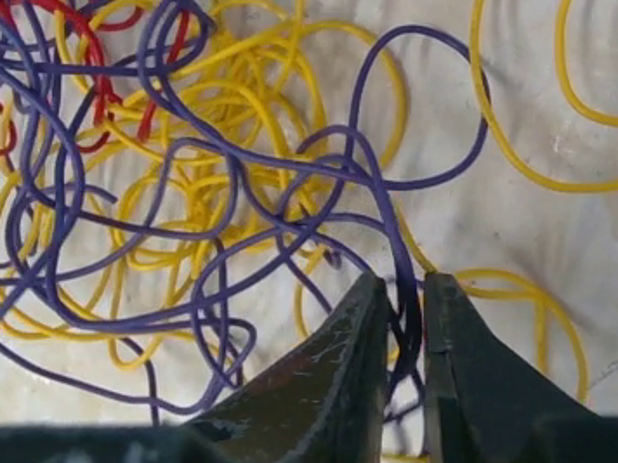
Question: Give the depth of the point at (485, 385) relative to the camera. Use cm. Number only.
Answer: 8.8

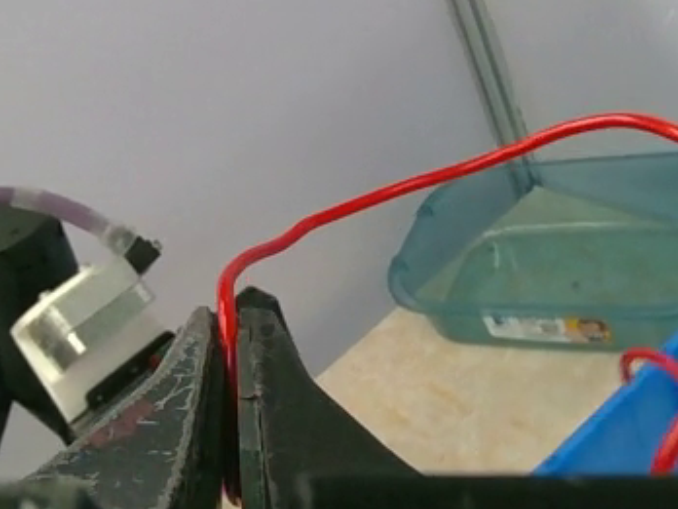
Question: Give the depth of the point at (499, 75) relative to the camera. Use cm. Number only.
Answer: 109.2

